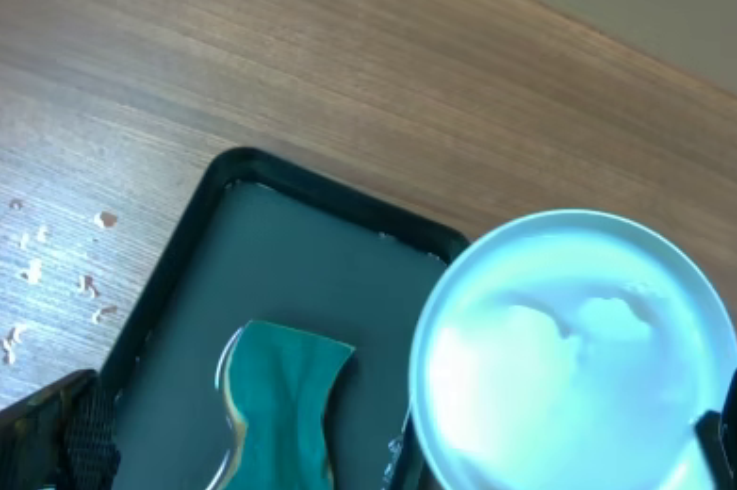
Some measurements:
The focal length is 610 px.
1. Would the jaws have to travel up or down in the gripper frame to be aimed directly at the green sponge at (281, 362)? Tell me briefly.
It's down.
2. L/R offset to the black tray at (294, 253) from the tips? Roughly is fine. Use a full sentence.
The lateral offset of the black tray at (294, 253) from the gripper fingertips is 8 cm left.
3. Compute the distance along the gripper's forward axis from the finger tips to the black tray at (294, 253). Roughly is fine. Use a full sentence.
Measured along the approach axis, the fingertips are short of the black tray at (294, 253) by 28 cm.
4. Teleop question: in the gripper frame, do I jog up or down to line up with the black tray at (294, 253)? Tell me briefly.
You'd move down.
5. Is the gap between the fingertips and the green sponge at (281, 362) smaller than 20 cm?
no
